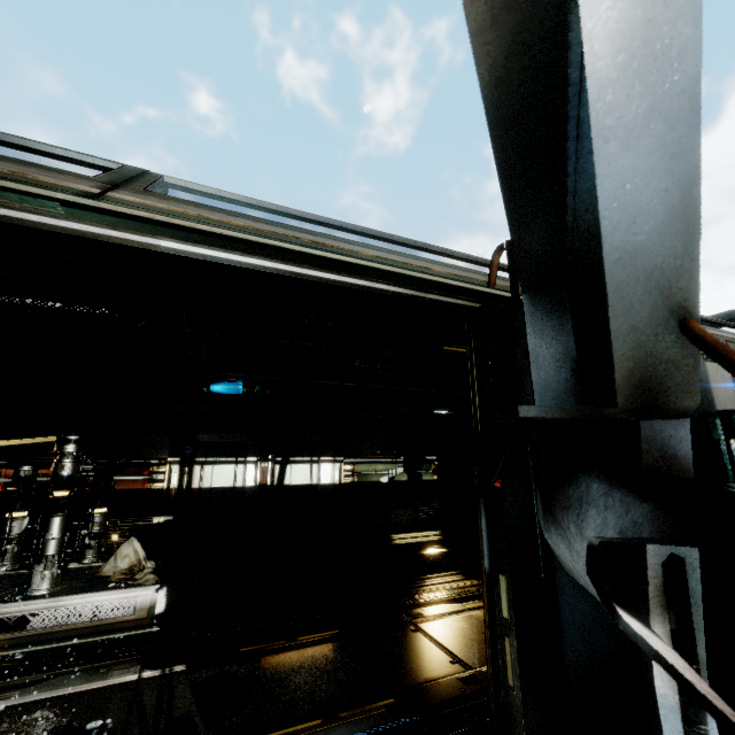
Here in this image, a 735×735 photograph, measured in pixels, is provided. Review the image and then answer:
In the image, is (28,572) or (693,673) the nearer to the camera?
(693,673)

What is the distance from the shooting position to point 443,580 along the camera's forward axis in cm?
760

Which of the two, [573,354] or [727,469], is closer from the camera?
[727,469]

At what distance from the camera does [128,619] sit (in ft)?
18.2

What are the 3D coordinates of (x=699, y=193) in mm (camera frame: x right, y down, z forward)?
(514, -269, 568)

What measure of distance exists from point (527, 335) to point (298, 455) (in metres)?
8.36

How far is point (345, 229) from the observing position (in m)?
2.68

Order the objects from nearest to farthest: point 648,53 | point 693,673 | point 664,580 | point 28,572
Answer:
point 648,53 → point 693,673 → point 664,580 → point 28,572

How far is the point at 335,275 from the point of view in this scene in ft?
11.0

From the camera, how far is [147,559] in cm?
694

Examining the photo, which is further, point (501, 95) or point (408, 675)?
point (408, 675)

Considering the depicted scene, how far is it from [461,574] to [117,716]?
6.22m

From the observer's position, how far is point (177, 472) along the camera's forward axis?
809 cm

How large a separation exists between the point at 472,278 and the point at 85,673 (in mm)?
5999

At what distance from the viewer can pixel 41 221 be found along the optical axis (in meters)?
2.57

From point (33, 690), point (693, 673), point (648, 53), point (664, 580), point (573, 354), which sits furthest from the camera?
point (33, 690)

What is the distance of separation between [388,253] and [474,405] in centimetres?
94

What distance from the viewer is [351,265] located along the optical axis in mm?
1435

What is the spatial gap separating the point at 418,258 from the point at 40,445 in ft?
27.5

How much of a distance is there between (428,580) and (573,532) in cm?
781

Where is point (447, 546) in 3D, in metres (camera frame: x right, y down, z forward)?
(1.86, 4.15, 8.55)

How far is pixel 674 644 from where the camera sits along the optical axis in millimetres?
762

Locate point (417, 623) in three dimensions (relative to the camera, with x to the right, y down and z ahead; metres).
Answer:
(0.76, 3.91, 5.62)
